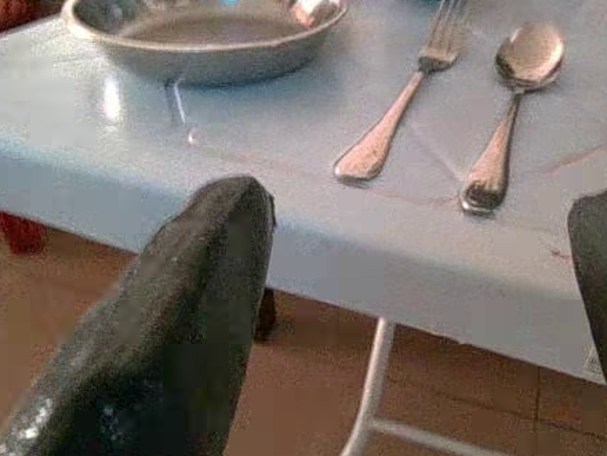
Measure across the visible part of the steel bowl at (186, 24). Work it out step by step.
True size ~ 13.9 cm
Edges: (66, 24), (334, 24)
Size in pixels = 334 - 66 = 268 px
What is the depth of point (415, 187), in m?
0.238
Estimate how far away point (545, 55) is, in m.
0.333
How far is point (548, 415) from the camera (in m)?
0.932
